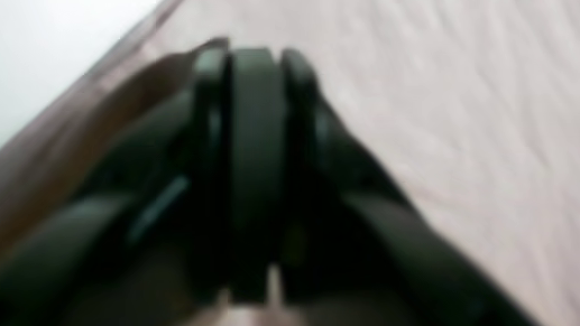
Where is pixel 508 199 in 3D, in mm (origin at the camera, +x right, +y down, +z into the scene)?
(98, 16, 287)

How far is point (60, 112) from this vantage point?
17.0 centimetres

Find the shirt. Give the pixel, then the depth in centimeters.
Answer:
[476,87], 27.6 centimeters

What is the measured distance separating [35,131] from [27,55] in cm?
2.2

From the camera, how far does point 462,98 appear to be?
270 mm

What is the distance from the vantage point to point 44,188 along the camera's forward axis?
0.164 meters

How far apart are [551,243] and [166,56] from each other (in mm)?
214

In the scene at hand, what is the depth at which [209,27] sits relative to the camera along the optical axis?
7.84 inches

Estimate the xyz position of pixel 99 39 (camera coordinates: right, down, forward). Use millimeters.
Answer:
(-58, -37, 178)

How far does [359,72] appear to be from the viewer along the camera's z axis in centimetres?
23.7

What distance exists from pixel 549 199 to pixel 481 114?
2.43 inches

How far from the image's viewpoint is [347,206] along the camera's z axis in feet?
0.274

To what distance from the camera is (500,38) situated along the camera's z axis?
28.6 cm

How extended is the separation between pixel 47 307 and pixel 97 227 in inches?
0.57

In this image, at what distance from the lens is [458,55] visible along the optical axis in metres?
0.270
